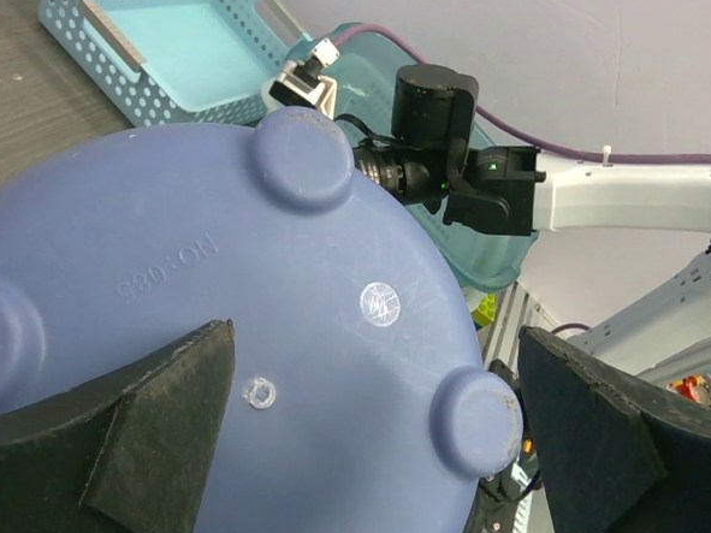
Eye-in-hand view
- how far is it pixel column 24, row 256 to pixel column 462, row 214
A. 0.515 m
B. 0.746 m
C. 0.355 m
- C.
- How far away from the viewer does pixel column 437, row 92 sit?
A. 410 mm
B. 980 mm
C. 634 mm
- A.
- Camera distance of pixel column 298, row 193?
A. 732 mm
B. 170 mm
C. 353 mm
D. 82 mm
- B.
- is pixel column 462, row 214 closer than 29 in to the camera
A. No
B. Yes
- B.
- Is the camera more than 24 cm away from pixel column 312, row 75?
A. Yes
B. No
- A.
